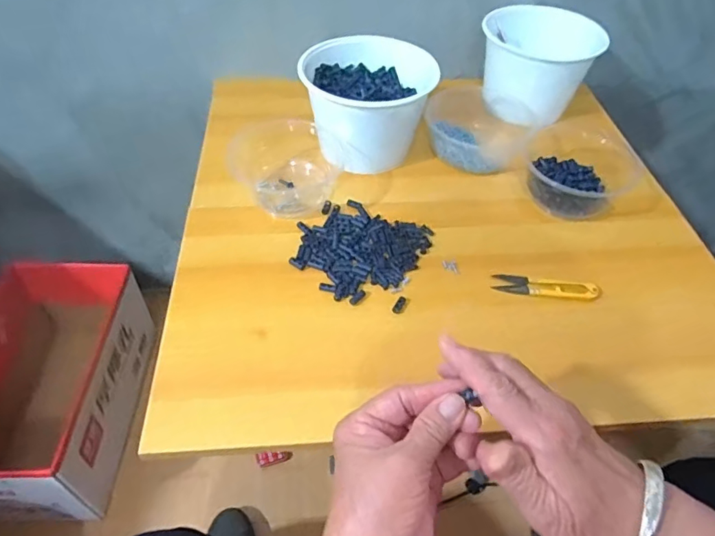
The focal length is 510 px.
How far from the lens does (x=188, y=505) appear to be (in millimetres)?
807

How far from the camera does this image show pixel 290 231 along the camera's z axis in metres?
0.559

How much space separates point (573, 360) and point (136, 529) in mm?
701

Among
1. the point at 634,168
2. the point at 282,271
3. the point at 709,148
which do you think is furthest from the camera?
the point at 709,148

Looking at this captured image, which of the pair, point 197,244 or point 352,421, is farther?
point 197,244

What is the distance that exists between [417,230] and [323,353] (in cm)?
18.2

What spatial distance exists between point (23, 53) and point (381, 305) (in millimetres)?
651

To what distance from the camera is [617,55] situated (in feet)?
2.464

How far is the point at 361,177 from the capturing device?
62.1cm

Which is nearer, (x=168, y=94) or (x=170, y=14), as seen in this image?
(x=170, y=14)

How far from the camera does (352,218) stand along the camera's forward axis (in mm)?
573

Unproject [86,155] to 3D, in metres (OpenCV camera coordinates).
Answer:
(-0.450, -0.187, 0.841)

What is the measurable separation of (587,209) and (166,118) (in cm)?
63.1

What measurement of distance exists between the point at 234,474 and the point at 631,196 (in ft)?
2.372

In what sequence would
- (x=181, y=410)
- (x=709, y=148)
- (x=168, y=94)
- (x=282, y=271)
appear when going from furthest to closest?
(x=709, y=148), (x=168, y=94), (x=282, y=271), (x=181, y=410)

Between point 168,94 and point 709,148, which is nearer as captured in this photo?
point 168,94

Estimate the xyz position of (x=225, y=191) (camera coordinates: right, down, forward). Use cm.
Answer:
(-15.5, -9.0, 59.1)

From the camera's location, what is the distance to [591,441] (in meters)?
0.273

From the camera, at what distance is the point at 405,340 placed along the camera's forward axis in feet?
1.550

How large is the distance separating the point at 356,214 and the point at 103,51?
1.545 feet

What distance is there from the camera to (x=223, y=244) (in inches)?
21.25

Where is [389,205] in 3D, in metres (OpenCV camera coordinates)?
(0.037, -0.073, 0.592)

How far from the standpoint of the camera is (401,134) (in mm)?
614
